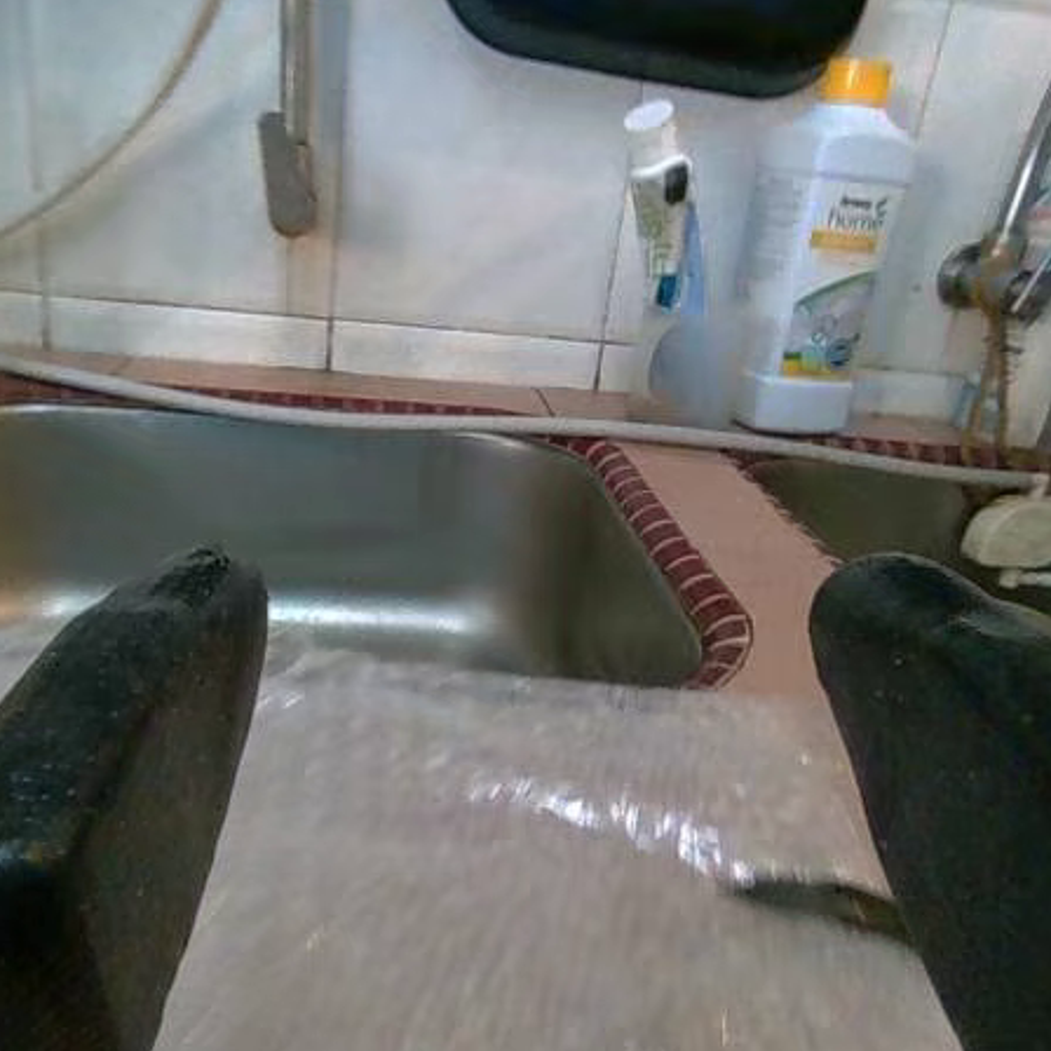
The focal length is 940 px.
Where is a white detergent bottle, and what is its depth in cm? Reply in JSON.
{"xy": [838, 165], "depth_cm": 56.8}
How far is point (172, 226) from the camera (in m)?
0.625
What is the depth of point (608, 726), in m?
0.267
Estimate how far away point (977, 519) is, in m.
0.650
